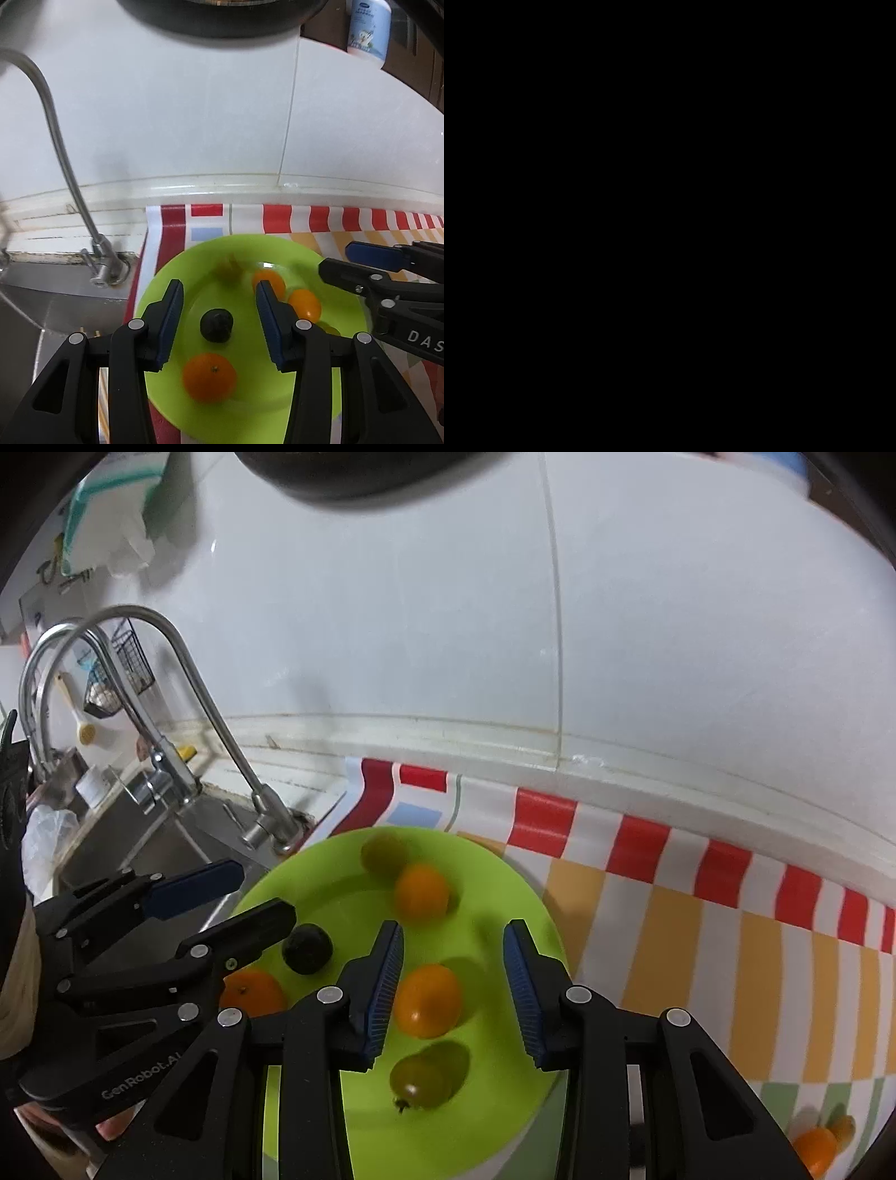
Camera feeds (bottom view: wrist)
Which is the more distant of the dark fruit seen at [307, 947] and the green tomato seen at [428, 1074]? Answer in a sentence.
Between the dark fruit seen at [307, 947] and the green tomato seen at [428, 1074], the greater distance from the camera belongs to the dark fruit.
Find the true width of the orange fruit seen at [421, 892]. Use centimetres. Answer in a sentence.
The orange fruit seen at [421, 892] measures 3.3cm across.
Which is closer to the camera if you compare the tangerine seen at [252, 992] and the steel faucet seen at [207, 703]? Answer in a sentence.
In the comparison between the tangerine seen at [252, 992] and the steel faucet seen at [207, 703], the closer to the camera is the tangerine.
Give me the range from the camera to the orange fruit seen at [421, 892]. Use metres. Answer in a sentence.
In camera coordinates, the orange fruit seen at [421, 892] has a depth of 0.190m.
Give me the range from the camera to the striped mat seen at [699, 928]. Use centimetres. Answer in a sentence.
The camera is separated from the striped mat seen at [699, 928] by 16.6cm.
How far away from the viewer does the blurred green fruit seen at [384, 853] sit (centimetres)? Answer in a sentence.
From the viewpoint of this photo, the blurred green fruit seen at [384, 853] is 21.7cm away.
